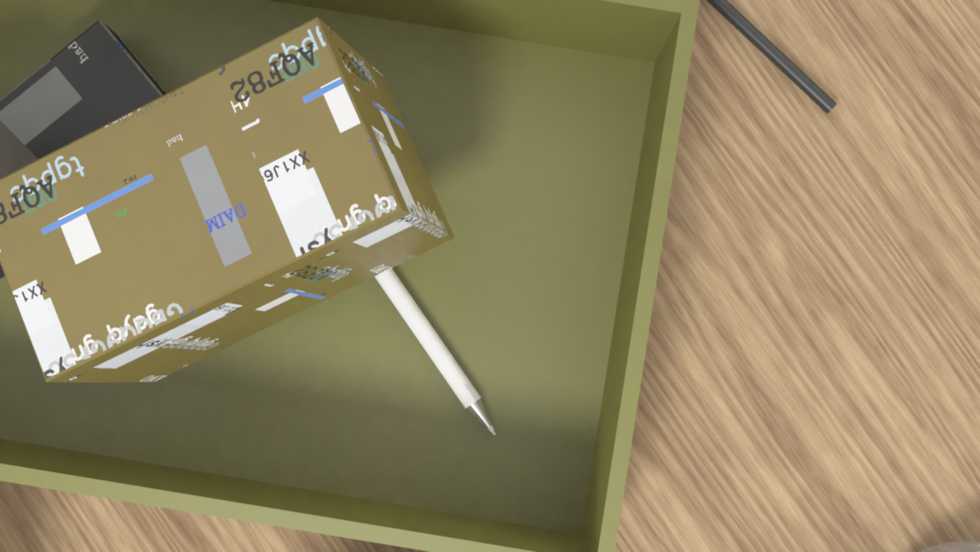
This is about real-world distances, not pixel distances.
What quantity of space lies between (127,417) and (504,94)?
0.20m

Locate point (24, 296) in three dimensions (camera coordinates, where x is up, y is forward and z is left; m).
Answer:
(-0.006, 0.405, 0.145)

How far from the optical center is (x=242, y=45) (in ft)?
1.70

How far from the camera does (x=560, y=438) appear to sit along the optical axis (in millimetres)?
508

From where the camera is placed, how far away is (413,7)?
1.626 ft

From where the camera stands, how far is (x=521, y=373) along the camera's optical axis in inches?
20.07

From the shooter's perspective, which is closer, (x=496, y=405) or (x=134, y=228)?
(x=134, y=228)

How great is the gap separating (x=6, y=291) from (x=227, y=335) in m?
0.12

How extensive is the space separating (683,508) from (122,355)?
0.23 metres

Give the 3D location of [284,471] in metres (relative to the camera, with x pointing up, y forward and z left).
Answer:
(-0.076, 0.507, 0.080)

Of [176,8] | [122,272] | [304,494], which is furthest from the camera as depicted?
[176,8]

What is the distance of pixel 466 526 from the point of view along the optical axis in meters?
0.47

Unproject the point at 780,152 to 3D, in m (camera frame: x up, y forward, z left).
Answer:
(0.049, 0.519, -0.116)

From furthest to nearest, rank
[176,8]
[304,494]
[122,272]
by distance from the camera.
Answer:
[176,8] > [304,494] > [122,272]

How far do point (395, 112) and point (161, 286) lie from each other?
11.0cm

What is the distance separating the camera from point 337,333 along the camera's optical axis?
1.676 ft

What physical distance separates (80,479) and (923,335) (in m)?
0.32

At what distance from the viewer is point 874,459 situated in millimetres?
510

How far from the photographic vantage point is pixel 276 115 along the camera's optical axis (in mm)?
395

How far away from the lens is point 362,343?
51.1 centimetres

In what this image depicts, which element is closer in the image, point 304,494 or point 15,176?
point 15,176

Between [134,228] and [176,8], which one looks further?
[176,8]

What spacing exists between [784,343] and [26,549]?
0.31 metres
